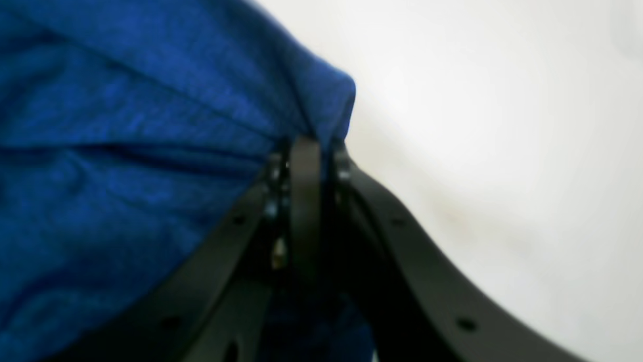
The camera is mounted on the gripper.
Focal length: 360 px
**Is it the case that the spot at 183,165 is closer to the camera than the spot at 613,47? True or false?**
True

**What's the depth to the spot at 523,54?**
0.166 m

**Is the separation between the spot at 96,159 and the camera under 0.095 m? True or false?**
False

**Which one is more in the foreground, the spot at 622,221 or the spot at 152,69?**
The spot at 152,69

